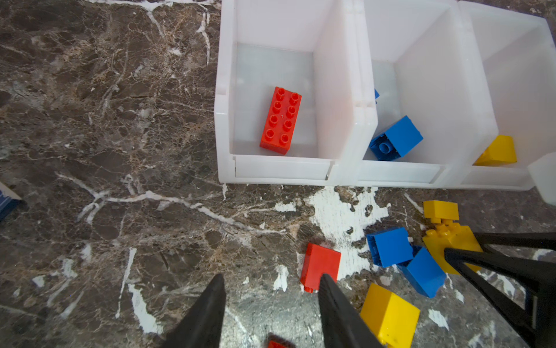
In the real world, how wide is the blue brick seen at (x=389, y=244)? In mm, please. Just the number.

41

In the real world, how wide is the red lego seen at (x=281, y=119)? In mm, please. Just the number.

31

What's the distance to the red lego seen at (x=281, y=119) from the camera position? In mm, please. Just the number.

216

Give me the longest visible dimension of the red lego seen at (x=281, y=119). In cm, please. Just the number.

6.7

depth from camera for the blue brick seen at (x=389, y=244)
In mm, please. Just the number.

210

